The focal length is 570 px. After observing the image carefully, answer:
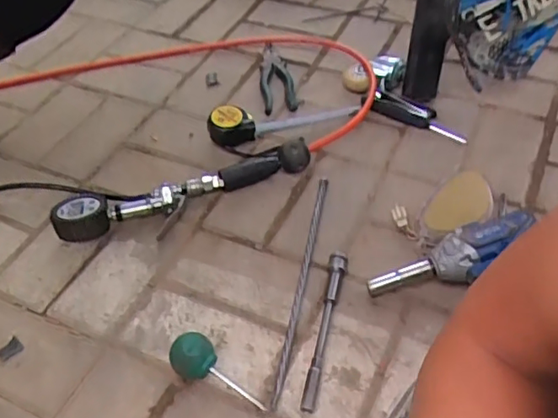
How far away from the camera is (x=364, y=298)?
684 mm

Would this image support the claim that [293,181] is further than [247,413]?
Yes

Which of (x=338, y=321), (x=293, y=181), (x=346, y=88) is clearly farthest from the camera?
(x=346, y=88)

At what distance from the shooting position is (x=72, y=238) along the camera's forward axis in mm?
744

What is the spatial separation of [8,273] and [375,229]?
0.48 metres

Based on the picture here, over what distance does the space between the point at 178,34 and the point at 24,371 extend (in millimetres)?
696

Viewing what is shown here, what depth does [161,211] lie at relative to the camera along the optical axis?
77.8 cm

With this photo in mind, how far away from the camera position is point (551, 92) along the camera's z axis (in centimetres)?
90.8

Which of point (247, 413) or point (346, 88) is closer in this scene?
point (247, 413)

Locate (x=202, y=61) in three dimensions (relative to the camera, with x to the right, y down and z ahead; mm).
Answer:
(-132, -255, 987)

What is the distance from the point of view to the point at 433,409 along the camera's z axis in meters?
0.32

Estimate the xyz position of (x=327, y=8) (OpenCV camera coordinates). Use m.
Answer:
(0.094, -0.390, 1.111)

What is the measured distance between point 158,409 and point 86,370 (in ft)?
0.33

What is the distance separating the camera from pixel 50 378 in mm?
635

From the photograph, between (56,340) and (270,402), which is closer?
(270,402)

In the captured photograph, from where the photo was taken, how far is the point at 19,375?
0.64 metres

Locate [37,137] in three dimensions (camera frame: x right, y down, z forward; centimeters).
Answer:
(-38.1, -11.2, 89.8)

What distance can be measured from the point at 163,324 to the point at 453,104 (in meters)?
0.56

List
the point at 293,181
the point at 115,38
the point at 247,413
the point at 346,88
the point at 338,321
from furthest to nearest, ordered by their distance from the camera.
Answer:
the point at 115,38 → the point at 346,88 → the point at 293,181 → the point at 338,321 → the point at 247,413

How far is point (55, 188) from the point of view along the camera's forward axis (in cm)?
80.8

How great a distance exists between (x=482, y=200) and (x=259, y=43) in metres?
0.50

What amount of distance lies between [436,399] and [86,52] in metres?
0.97

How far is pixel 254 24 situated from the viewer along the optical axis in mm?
1102
